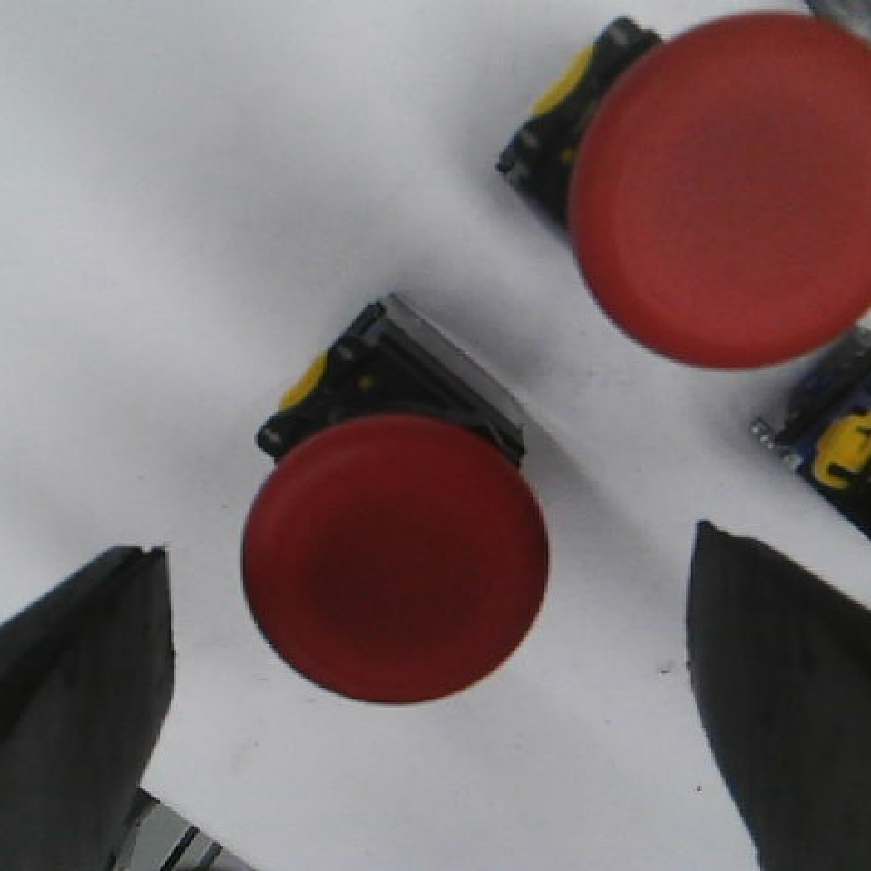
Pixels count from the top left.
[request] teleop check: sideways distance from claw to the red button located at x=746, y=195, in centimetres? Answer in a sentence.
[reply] Measured left/right from the fingertips, the red button located at x=746, y=195 sits 3.5 centimetres to the right.
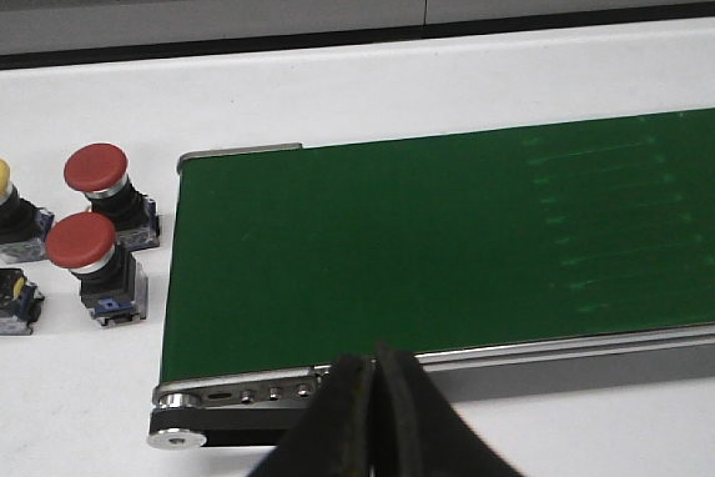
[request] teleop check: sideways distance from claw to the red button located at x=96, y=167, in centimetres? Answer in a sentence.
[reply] Measured left/right from the fingertips, the red button located at x=96, y=167 sits 16.3 centimetres to the left.
